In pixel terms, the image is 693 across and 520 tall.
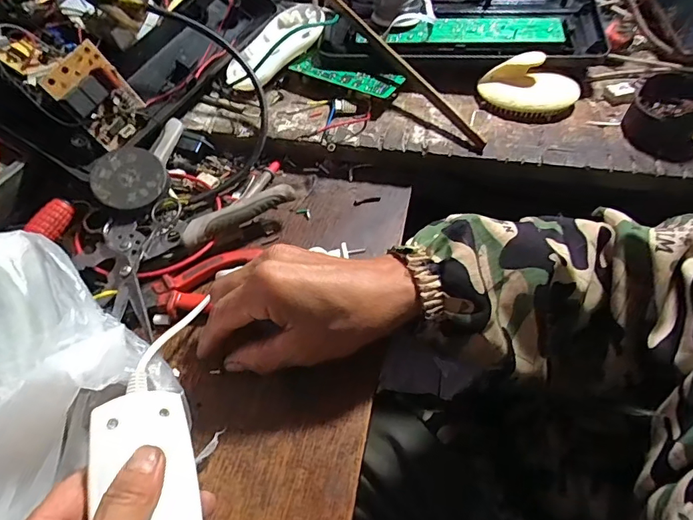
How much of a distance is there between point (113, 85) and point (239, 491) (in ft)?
1.139

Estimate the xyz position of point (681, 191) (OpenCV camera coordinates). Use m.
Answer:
(0.302, -0.062, 0.411)

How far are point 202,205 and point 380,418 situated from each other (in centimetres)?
35.1

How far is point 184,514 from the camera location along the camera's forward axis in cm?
24.5

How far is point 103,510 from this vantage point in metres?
0.207

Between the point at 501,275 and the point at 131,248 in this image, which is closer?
the point at 501,275

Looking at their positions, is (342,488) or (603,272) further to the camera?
(603,272)

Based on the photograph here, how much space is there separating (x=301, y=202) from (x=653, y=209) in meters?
0.335

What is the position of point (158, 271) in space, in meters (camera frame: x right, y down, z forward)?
(-0.146, 0.009, 0.355)

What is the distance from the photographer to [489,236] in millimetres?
323

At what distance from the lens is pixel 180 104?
1.445 ft

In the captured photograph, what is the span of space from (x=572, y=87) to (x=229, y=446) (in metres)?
0.446

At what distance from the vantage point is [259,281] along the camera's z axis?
10.81 inches

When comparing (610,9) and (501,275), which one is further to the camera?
(610,9)

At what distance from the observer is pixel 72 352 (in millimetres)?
248

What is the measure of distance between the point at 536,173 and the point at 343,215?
182 mm

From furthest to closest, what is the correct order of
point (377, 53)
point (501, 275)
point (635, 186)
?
point (377, 53)
point (635, 186)
point (501, 275)

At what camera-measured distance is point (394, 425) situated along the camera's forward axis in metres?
0.584

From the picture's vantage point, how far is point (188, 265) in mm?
366

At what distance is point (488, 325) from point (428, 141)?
0.205 meters

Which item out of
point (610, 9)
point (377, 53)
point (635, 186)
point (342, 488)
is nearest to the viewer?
point (342, 488)

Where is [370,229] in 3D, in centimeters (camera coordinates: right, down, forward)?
(2.2, -2.8, 41.2)

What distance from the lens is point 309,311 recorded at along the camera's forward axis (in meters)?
0.279
